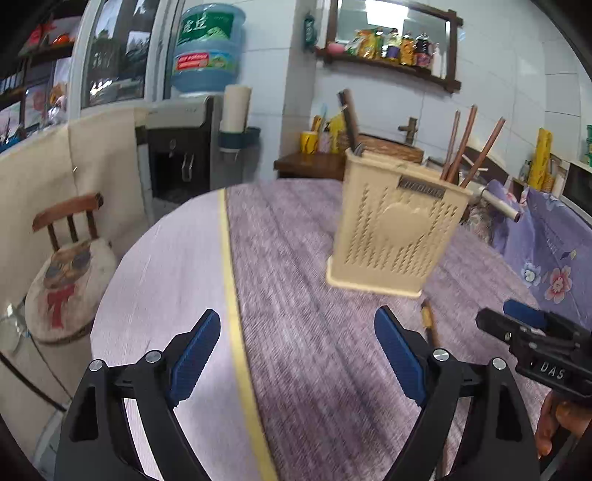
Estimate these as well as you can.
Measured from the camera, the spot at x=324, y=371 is 0.178 m away.
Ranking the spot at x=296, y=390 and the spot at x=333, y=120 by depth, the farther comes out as the spot at x=333, y=120.
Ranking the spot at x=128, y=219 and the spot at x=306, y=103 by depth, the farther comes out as the spot at x=306, y=103.
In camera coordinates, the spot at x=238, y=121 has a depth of 0.639 m.
